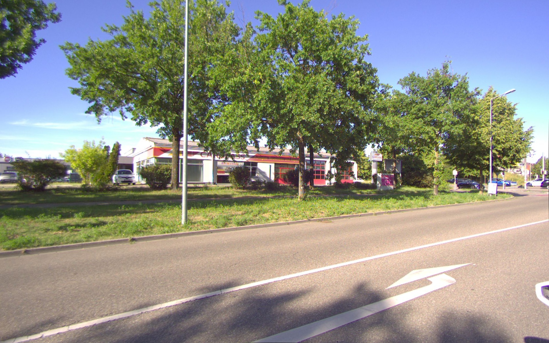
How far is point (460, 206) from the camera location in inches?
626

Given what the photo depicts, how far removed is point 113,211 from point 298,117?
25.8 feet

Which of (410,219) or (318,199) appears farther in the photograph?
(318,199)

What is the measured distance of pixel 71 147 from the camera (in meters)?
24.8

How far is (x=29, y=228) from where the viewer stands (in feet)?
23.3

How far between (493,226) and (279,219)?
6.90m

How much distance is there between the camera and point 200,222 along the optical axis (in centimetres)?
908

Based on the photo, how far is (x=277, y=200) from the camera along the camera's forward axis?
45.7ft

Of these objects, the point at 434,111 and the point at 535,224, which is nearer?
the point at 535,224

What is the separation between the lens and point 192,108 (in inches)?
598

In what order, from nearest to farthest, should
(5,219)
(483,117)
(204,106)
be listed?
(5,219), (204,106), (483,117)

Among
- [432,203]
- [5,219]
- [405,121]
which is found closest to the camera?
[5,219]

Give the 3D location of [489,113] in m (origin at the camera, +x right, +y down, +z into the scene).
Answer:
(19.40, -5.31, 25.69)

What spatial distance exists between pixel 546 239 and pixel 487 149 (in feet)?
70.2

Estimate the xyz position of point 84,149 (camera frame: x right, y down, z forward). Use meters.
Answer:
(-17.01, -2.08, 24.96)

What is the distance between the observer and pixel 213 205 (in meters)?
12.1

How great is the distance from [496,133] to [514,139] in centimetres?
240

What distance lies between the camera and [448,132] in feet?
68.1

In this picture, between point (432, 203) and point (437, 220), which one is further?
point (432, 203)

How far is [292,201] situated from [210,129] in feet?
17.5

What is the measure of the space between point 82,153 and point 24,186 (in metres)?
9.66

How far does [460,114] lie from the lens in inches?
799

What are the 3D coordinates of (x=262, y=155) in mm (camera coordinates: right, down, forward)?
(-1799, -2240, 35487)
